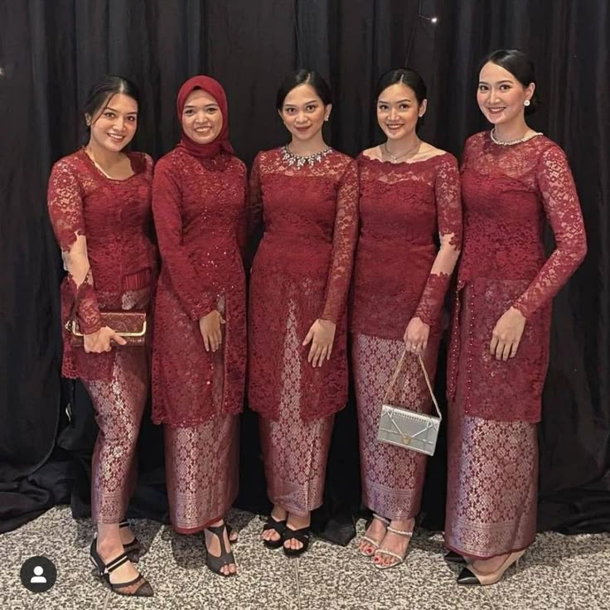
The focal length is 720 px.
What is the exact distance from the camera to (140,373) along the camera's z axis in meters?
2.10

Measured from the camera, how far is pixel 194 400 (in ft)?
6.83

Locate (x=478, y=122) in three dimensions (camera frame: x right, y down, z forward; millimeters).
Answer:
(574, -604, 2363)

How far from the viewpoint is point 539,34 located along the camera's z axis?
2309 mm

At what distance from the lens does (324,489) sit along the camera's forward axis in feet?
8.09

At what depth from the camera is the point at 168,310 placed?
80.4 inches

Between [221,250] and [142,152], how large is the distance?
1.82ft

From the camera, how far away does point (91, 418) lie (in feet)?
8.22

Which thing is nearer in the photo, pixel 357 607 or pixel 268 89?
pixel 357 607

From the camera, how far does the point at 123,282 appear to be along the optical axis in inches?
79.5

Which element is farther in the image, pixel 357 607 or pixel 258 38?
pixel 258 38

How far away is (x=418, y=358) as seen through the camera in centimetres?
212

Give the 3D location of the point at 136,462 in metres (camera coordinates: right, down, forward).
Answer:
(-0.53, 0.50, 2.26)

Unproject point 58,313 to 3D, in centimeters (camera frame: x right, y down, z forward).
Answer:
(-85, 3, 247)

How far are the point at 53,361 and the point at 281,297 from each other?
0.93 metres

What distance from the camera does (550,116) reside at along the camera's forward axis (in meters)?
2.34

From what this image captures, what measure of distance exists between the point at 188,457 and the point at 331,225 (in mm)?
806

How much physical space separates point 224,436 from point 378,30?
140 cm

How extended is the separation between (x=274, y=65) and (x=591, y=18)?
1039 mm

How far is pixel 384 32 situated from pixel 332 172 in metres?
0.59
